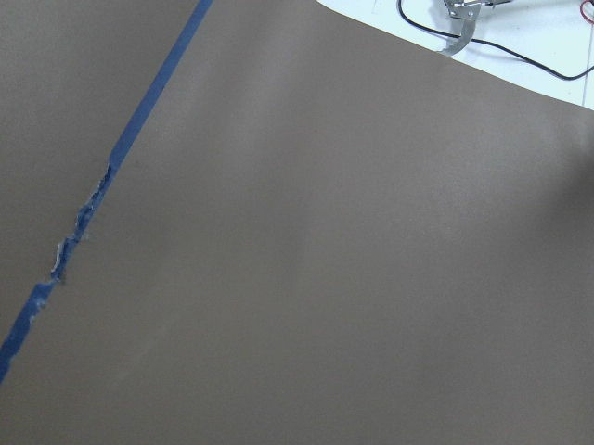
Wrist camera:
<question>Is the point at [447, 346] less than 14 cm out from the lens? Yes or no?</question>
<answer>no</answer>
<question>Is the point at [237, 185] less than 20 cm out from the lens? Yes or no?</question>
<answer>no</answer>
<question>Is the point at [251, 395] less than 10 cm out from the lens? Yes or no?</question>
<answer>no</answer>
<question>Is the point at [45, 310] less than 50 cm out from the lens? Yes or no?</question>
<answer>yes</answer>
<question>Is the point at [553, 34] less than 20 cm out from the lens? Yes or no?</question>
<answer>no</answer>
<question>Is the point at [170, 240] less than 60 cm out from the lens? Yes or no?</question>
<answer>yes</answer>
